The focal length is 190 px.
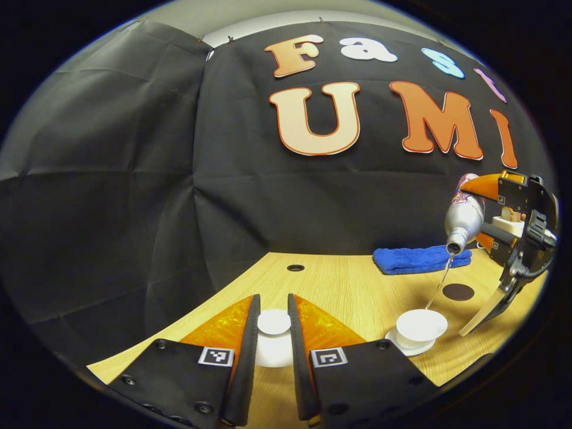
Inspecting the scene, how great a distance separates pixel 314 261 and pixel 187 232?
0.468 metres

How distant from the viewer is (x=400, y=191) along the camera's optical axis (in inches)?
21.96

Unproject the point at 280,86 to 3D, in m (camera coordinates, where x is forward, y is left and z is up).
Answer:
(0.588, 0.006, 0.570)

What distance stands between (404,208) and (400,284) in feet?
0.976

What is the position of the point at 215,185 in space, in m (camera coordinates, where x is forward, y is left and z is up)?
(0.676, 0.264, 0.125)

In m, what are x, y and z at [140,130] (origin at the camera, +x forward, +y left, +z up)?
(0.369, 0.398, 0.272)

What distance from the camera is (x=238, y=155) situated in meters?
0.681

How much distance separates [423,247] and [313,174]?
517 mm

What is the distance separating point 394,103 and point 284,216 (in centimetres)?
62.9

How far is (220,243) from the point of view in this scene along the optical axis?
2.370 feet

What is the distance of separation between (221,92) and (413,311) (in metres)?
0.987

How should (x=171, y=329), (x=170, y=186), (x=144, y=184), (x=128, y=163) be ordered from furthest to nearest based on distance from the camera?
(x=170, y=186)
(x=144, y=184)
(x=128, y=163)
(x=171, y=329)

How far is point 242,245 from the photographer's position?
0.738 meters

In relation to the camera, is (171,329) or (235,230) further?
(235,230)

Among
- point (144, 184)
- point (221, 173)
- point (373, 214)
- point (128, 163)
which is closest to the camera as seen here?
point (128, 163)

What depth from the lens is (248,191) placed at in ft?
2.303

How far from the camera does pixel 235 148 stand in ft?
2.221

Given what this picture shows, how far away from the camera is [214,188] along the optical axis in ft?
2.220

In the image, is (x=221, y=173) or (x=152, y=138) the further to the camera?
(x=221, y=173)

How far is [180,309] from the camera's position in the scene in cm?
50.3

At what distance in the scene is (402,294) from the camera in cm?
35.3

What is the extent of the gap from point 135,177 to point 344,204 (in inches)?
25.39
